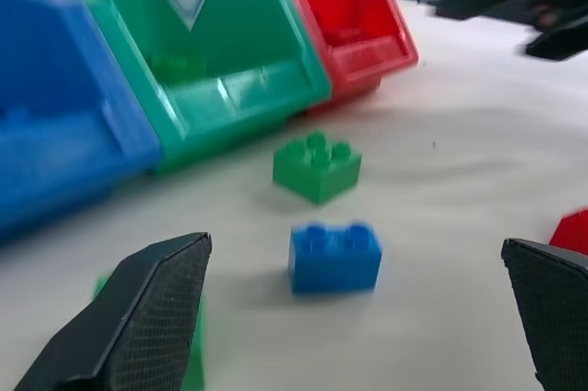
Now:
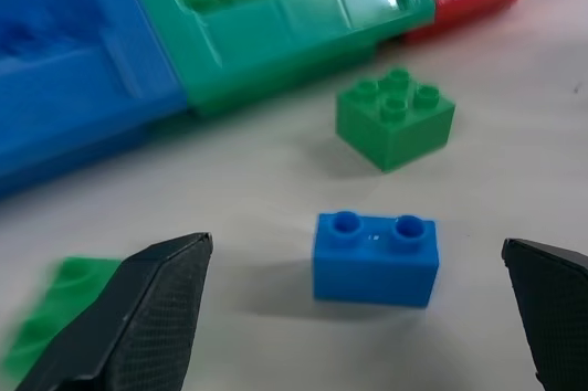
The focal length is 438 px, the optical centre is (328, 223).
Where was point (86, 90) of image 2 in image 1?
[85, 147]
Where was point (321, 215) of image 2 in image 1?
[293, 228]
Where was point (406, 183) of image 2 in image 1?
[335, 214]
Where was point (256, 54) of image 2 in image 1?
[213, 121]
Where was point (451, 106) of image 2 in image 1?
[359, 157]
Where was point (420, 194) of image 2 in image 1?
[347, 220]
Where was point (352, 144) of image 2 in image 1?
[286, 189]
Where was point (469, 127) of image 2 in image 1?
[369, 174]
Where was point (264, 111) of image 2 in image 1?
[206, 169]
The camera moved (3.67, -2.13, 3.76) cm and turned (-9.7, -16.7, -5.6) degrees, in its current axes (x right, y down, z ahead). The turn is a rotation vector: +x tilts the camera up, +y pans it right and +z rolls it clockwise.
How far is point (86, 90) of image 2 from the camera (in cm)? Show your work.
Match in image 1: (85, 147)
Lens distortion: small
With the camera's turn undone = (85, 147) rotated by (9.7, 16.7, 5.6) degrees = (237, 63)
Disparity in x = 237 − 86 = 151 px
Pixels from centre = 237 − 328 = -91 px
Depth = (focal length × move right − pixels from centre × move ahead) ÷ disparity = (438 × 3.67 − (-91) × 3.76) ÷ 151 = (1607.46 − (-342.16)) ÷ 151 = 1949.62 ÷ 151 = 12.9 cm
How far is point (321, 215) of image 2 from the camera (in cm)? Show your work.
Match in image 1: (293, 228)
Lens distortion: small
With the camera's turn undone = (293, 228) rotated by (9.7, 16.7, 5.6) degrees = (426, 155)
Disparity in x = 426 − 321 = 105 px
Pixels from centre = 426 − 328 = 98 px
Depth = (focal length × move right − pixels from centre × move ahead) ÷ disparity = (438 × 3.67 − 98 × 3.76) ÷ 105 = (1607.46 − 368.48) ÷ 105 = 1238.98 ÷ 105 = 11.8 cm
